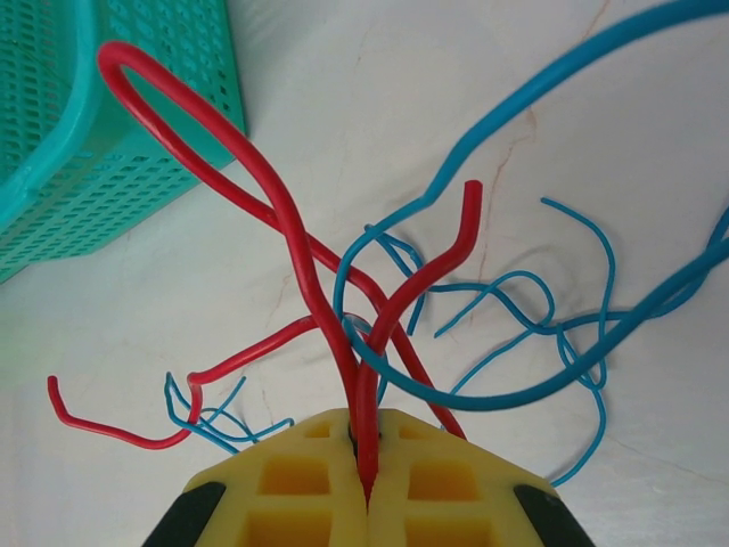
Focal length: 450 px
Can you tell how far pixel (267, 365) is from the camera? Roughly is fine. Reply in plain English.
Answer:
The camera is separated from pixel (267, 365) by 0.24 m.
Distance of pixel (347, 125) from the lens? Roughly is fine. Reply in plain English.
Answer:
Relative to the camera, pixel (347, 125) sits at a depth of 0.22 m.
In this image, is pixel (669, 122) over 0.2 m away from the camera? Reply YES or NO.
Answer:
NO.
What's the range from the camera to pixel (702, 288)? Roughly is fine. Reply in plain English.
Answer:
The distance between the lens and pixel (702, 288) is 0.14 m.
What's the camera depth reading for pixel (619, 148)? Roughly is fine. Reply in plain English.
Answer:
Relative to the camera, pixel (619, 148) sits at a depth of 0.15 m.
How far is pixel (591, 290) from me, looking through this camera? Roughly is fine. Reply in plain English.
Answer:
The camera is separated from pixel (591, 290) by 0.15 m.
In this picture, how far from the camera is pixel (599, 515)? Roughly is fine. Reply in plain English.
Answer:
The camera is separated from pixel (599, 515) by 0.15 m.
